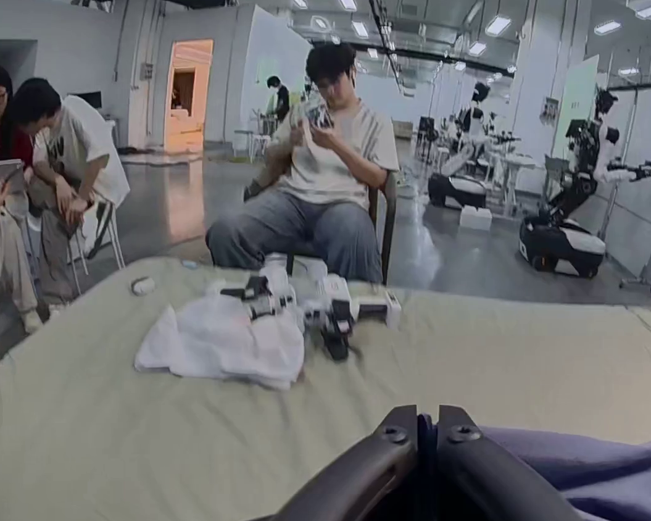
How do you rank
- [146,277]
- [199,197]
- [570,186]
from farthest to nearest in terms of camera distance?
1. [199,197]
2. [570,186]
3. [146,277]

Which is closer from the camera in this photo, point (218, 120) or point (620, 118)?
point (620, 118)

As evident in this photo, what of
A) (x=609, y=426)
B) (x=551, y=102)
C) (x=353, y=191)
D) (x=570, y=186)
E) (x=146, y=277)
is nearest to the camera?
(x=609, y=426)

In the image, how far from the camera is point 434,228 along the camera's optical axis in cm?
318.1

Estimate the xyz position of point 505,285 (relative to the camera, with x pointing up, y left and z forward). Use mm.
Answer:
(-174, -1189, 2115)

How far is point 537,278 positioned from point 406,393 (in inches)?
84.35

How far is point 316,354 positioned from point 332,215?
25.40 inches

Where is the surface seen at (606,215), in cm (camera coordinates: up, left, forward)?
(48.3, -283.1, 273.5)

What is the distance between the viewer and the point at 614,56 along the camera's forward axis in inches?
180.80

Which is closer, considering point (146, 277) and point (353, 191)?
point (146, 277)

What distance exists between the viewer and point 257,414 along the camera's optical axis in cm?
55.2

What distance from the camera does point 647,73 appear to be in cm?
449.9

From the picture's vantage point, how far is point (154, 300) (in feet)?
2.837

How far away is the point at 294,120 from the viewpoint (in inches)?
59.95

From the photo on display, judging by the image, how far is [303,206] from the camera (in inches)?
52.90

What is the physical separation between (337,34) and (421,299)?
7.626 metres

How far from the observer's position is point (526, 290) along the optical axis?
2.058 m

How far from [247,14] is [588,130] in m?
6.423

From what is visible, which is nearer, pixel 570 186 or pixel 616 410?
pixel 616 410

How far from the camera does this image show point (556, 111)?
176.42 inches

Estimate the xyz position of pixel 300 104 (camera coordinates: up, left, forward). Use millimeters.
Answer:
(715, 147, 1536)

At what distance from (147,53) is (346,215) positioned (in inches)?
286.40

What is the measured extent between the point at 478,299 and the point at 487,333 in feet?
0.589
